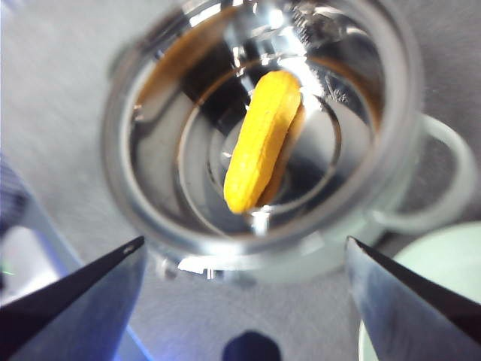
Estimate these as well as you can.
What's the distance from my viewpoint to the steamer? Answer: 10.3 inches
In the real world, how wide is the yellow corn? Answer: 1.6 inches
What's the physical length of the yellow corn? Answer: 5.4 inches
